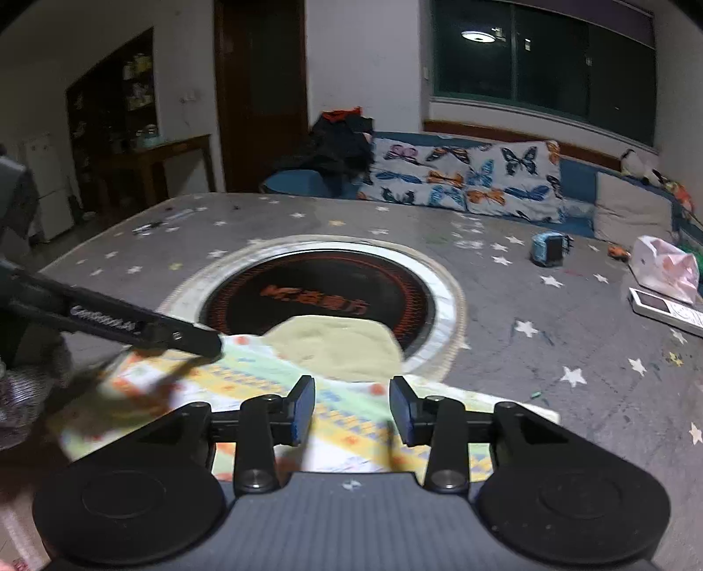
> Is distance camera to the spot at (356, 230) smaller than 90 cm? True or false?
True.
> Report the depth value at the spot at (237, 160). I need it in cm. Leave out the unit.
250
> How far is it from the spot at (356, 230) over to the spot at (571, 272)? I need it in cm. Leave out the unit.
32
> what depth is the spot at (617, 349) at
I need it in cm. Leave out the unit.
24
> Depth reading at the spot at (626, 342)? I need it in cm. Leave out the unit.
24
